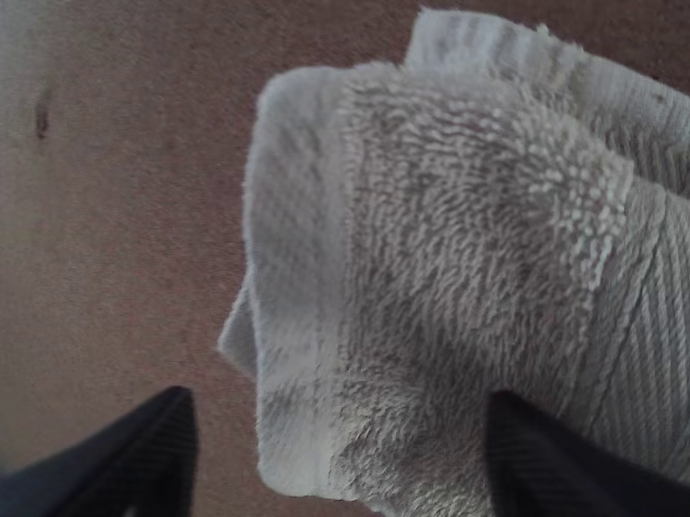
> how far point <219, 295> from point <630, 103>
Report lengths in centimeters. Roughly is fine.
13 cm
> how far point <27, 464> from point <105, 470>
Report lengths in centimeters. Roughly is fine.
33 cm
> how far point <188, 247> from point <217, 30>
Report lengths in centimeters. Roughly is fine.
7 cm
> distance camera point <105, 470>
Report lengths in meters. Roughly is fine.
0.06 m
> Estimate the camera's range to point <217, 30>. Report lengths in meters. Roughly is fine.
0.16 m
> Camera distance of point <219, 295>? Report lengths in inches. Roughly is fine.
7 in
